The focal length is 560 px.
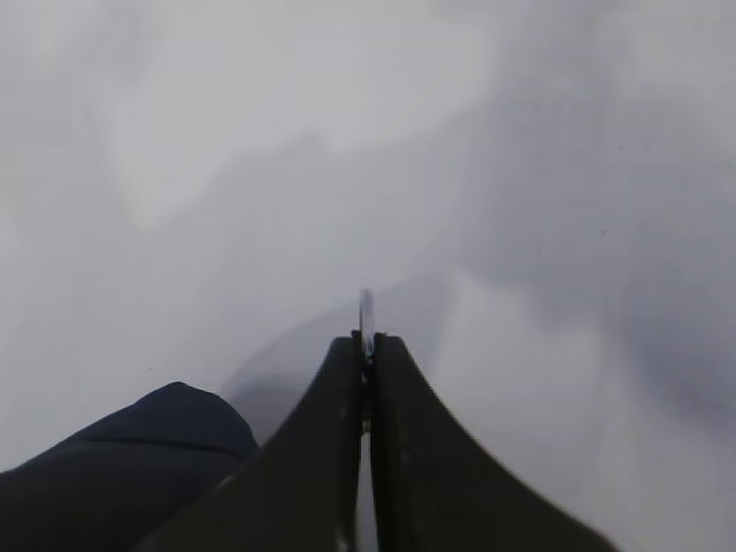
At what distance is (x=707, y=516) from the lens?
0.631ft

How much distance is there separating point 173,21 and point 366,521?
13.70 inches

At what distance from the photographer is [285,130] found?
0.325 metres

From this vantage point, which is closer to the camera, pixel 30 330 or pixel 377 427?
pixel 377 427

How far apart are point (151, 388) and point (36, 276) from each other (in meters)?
0.128

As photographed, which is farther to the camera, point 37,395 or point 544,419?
point 37,395

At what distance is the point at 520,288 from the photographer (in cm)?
24.1

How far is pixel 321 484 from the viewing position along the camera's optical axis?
6.8 centimetres

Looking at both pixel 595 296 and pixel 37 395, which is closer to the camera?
pixel 595 296

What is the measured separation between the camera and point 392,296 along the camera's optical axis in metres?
0.262

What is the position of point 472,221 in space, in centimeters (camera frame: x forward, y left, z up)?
(26.0, -4.7, 1.6)

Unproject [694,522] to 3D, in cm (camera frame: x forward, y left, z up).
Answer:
(19.3, -11.0, -9.1)

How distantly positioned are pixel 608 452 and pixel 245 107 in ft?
0.877

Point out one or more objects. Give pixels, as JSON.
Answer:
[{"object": "bag", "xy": [127, 459]}]

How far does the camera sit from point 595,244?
236 millimetres

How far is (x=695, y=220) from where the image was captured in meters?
0.225

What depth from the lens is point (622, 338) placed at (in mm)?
221

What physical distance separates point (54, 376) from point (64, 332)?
0.025 m
